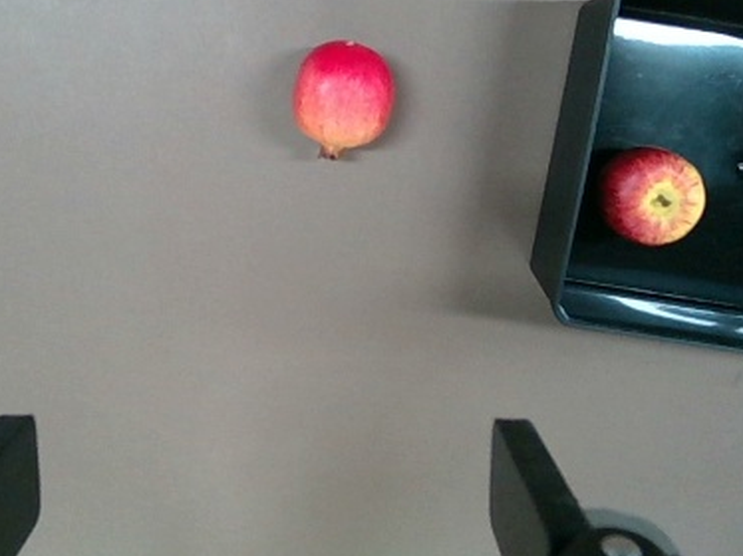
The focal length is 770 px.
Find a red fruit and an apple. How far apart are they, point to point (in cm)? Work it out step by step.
Red fruit: pixel (342, 98), depth ≈ 54.3 cm
Apple: pixel (652, 193), depth ≈ 54.3 cm
Difference in the image plane ≈ 23.0 cm
Depth difference = 54.3 - 54.3 = 0.0 cm
Distance = √(difference in the image plane² + depth difference²) = √(23.0² + 0.0²) = 23.0 cm
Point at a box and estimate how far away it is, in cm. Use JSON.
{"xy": [678, 58], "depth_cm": 60.1}
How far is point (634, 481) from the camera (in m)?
0.65
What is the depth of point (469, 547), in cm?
65.8
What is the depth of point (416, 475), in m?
0.65
